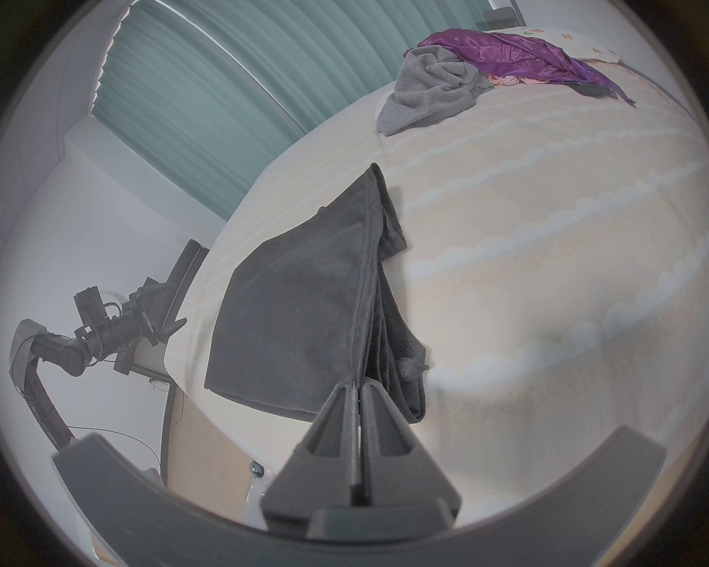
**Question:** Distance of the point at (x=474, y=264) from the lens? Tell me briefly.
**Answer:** The point at (x=474, y=264) appears at a camera distance of 4.5 in.

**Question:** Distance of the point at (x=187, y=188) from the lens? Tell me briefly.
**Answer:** The point at (x=187, y=188) appears at a camera distance of 66.5 in.

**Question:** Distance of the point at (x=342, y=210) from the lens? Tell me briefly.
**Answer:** The point at (x=342, y=210) appears at a camera distance of 7.5 in.

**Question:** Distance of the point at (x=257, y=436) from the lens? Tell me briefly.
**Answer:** The point at (x=257, y=436) appears at a camera distance of 5.6 in.

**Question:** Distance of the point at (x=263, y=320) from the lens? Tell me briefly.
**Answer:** The point at (x=263, y=320) appears at a camera distance of 7.1 in.

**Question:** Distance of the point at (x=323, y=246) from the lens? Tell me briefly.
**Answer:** The point at (x=323, y=246) appears at a camera distance of 7.0 in.

